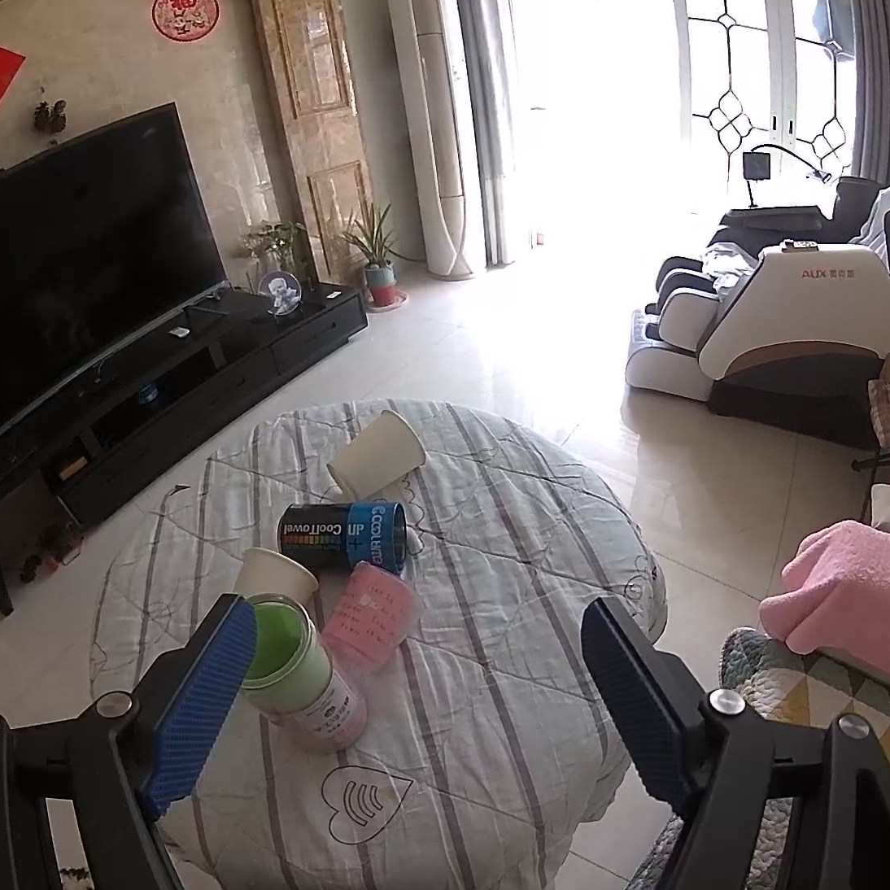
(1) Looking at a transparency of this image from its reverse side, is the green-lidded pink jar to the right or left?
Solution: right
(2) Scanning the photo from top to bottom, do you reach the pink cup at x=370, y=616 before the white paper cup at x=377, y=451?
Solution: no
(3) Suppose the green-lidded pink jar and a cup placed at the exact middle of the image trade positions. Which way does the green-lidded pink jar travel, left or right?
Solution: right
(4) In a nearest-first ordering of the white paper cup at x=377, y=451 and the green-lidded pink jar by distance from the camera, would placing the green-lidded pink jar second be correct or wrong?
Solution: wrong
